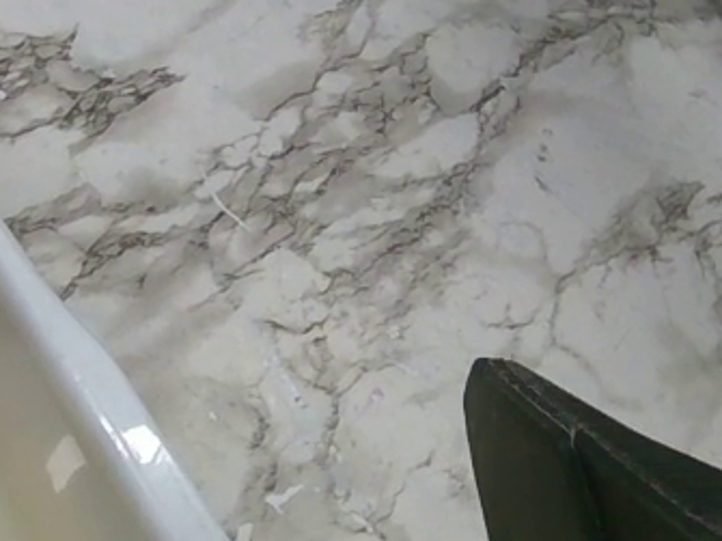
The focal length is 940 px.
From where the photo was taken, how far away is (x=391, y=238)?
46.5cm

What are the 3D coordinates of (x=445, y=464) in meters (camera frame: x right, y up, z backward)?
(0.036, -0.087, -0.426)

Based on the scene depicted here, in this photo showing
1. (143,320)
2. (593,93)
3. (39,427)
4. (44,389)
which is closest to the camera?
(44,389)

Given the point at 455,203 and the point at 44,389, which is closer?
the point at 44,389

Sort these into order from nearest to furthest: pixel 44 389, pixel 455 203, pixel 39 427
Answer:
pixel 44 389
pixel 39 427
pixel 455 203

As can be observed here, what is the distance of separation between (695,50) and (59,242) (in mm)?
422

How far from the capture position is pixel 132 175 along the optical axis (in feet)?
1.388

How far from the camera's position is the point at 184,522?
22.6 centimetres

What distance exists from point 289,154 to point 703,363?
0.241 m

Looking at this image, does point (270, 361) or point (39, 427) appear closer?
point (39, 427)

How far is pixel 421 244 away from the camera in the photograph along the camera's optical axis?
471 millimetres

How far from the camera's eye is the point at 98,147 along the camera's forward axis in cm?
42.2

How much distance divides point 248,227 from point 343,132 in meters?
0.080

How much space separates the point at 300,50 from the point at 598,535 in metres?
0.419

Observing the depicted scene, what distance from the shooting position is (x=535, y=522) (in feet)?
0.399

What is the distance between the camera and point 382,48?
515 mm

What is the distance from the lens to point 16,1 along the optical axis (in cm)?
43.7

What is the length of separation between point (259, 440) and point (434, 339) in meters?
0.103

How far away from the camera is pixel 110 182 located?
41.8 cm

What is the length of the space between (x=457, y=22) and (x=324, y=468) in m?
0.277

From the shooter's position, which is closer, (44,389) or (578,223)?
(44,389)

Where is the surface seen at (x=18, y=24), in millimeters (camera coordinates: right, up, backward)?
(-165, 119, -432)

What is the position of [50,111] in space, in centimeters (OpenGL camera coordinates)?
(-14.5, 7.4, -42.0)
